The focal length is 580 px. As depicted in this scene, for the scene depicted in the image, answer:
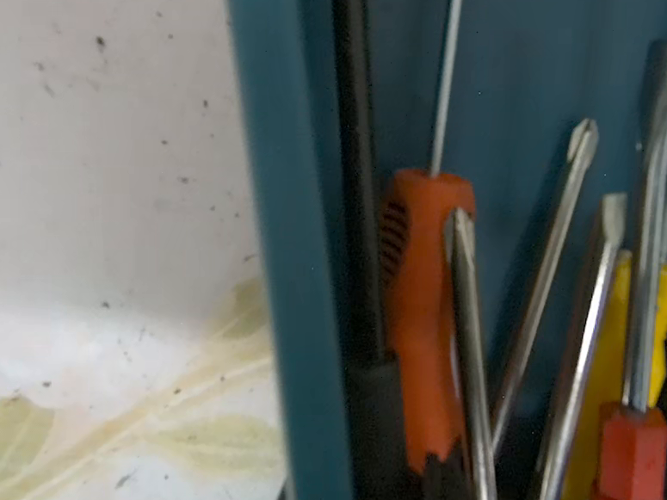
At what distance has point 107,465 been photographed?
13.4 cm

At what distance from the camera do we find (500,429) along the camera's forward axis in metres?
0.121

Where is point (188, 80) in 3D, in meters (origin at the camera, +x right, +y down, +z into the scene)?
(-0.028, -0.031, 0.112)

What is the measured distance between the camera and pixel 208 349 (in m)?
0.128

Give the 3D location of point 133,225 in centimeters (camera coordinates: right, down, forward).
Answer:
(-4.0, -0.5, 11.9)

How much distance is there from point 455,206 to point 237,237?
4.5 cm

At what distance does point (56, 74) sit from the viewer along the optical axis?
0.110 m

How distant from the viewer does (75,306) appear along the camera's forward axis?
12.4cm

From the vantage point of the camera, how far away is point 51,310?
0.406ft

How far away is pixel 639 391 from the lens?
0.365ft

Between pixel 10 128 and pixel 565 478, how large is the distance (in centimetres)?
12.6

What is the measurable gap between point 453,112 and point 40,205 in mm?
83

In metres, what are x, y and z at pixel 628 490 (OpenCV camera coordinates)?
(0.053, 0.040, 0.107)

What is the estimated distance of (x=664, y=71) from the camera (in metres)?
0.106

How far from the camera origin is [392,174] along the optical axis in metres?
0.112

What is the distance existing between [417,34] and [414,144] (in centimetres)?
2.0
